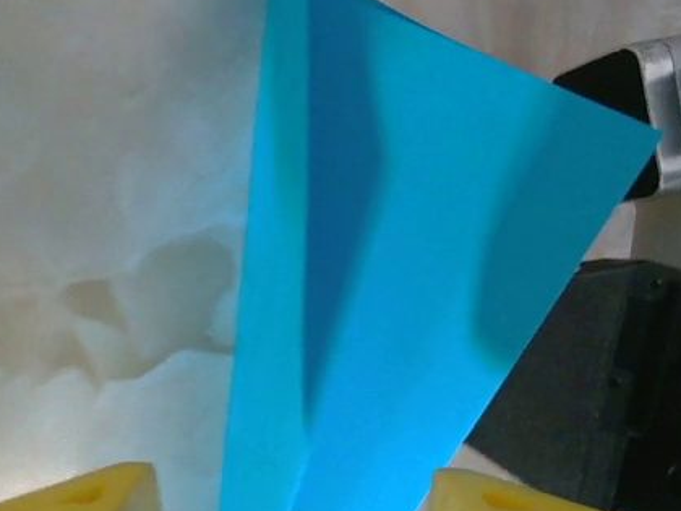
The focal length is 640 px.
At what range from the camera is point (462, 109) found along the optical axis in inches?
4.16

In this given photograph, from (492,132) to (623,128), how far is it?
0.019 m

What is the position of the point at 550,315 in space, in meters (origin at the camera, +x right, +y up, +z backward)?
(0.047, -0.014, -0.148)

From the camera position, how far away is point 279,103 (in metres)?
0.125

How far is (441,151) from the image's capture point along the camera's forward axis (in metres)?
0.107

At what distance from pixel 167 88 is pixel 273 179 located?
0.026 m

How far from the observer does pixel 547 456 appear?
0.150m

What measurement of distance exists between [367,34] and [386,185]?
2.7 centimetres

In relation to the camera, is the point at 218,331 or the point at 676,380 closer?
the point at 218,331

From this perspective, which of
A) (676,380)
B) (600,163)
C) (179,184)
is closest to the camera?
(600,163)

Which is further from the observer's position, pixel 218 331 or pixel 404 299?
pixel 218 331

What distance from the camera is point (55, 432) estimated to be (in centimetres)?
10.8

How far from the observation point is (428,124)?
0.108 meters

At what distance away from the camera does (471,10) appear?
0.657 feet

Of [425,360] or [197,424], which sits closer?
[425,360]

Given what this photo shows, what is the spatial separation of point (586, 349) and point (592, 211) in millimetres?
62

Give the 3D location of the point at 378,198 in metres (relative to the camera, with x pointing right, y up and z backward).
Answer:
(0.006, 0.010, -0.111)

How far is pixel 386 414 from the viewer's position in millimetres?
114

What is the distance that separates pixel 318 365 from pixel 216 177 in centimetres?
4.3

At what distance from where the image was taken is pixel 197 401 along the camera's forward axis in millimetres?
134

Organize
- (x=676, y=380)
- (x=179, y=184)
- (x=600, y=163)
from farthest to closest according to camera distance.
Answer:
(x=676, y=380) > (x=179, y=184) > (x=600, y=163)

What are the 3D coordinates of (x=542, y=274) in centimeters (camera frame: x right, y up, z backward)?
(3.1, -0.3, -10.2)

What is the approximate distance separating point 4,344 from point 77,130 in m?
0.037
